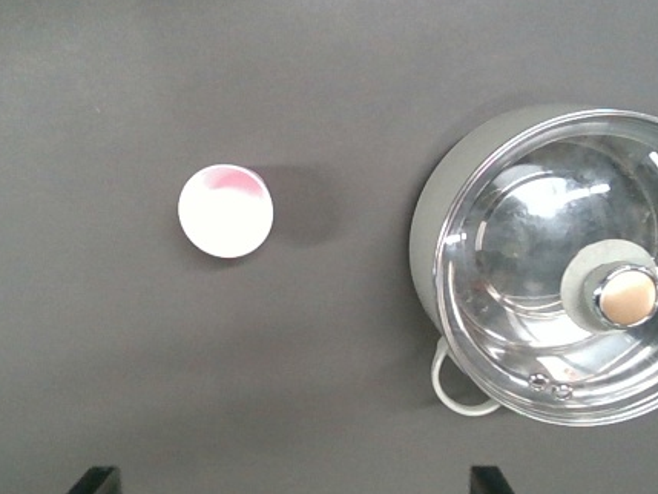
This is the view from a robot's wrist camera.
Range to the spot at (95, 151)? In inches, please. The z-distance from the camera to the spot at (95, 151) is 22.0 in.
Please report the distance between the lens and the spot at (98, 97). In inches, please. Looking through the camera, the spot at (98, 97) is about 21.6 in away.
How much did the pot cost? Can't tell from the photo
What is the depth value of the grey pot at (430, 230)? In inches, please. The grey pot at (430, 230) has a depth from the camera of 19.1 in.
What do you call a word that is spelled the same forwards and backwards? It is called a palindrome.
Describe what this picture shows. A pot with a clear glass lid sits on the right of a plain grey surface, with a small round white and pink object to its left and two dark gripper tips at the bottom edge.
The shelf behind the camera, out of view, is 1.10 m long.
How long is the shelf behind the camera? 1.10 m
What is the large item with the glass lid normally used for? Cooking food
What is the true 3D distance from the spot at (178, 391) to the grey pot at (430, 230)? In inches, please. Taking depth into account, the spot at (178, 391) and the grey pot at (430, 230) are 12.4 in apart.
